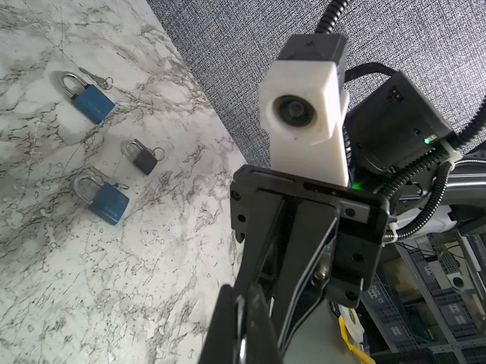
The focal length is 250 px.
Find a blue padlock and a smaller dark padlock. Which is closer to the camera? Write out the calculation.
Blue padlock: at (92, 102), depth ≈ 32.7 cm
Smaller dark padlock: at (143, 157), depth ≈ 36.9 cm
Comparison: 32.7 < 36.9
Closer to the camera: blue padlock
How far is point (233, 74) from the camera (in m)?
0.703
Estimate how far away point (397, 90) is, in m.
0.185
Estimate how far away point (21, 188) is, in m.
0.233
